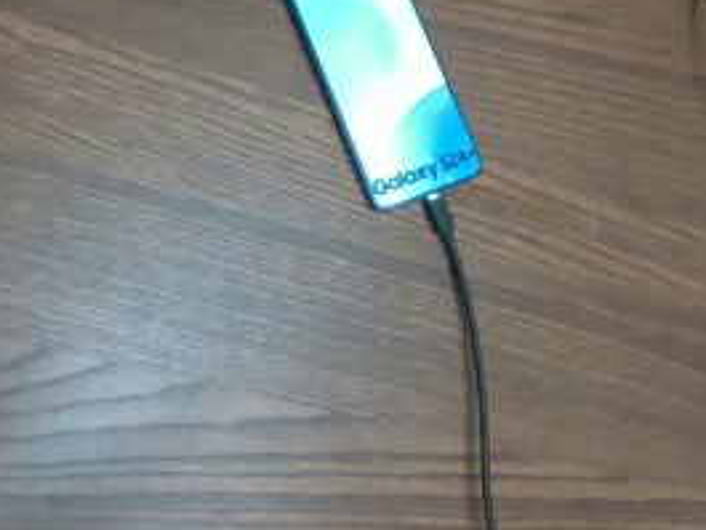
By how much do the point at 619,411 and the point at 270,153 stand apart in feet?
0.84

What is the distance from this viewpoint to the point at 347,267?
0.48 m

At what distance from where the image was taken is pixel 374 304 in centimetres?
48.1

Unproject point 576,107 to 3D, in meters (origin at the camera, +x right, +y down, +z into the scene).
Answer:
(0.140, -0.100, 0.553)

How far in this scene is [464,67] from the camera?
1.730ft

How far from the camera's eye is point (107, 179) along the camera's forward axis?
0.44m

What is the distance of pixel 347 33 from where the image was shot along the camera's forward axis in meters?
0.49

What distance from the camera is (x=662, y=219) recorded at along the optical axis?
0.56 meters

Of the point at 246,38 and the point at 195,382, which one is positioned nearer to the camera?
the point at 195,382

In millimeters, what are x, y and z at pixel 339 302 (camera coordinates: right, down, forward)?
(-8, 20, 473)

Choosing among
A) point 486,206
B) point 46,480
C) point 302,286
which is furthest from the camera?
point 486,206

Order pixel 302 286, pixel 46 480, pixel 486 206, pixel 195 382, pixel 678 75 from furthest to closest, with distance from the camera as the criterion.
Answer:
pixel 678 75, pixel 486 206, pixel 302 286, pixel 195 382, pixel 46 480

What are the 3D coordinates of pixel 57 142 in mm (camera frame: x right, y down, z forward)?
(-151, -62, 429)

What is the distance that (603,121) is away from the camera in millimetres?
560

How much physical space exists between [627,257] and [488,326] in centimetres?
11.0

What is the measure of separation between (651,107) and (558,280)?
0.14 meters

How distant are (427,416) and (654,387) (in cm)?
15.3

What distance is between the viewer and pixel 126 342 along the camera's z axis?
16.82 inches

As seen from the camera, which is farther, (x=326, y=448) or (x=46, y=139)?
(x=326, y=448)

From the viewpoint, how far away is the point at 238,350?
1.470 feet

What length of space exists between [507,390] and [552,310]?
5.7 centimetres

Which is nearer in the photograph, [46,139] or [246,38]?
[46,139]

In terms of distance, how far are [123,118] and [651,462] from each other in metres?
0.36
